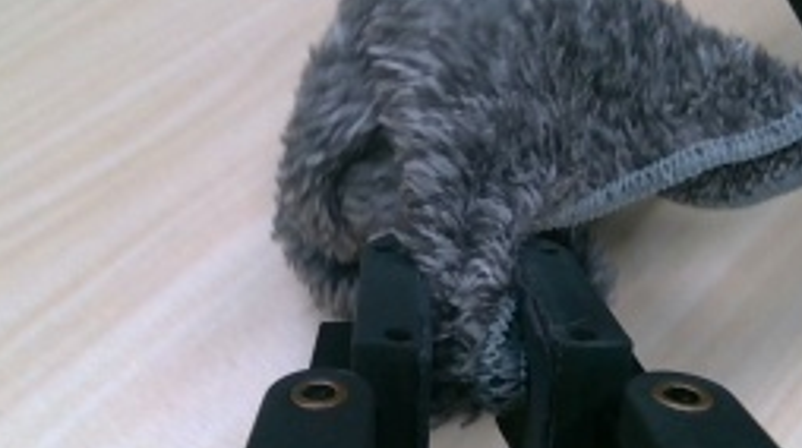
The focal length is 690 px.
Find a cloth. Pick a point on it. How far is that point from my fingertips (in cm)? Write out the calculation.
Where the fingertips would meet: pixel (459, 301), depth: about 11.4 cm
Cloth: pixel (522, 99), depth: about 10.8 cm
Forward = object depth - fingertip depth = 10.8 - 11.4 = -0.6 cm
Right of the fingertips: about 0.9 cm
Down from the fingertips: about -3.2 cm
Total distance = sqrt(forward^2 + right^2 + down^2) = sqrt((-0.6)^2 + 0.9^2 + (-3.2)^2) = 3.4 cm
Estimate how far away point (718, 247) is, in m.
0.182
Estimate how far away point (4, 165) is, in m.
0.215
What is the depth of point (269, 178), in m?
0.205
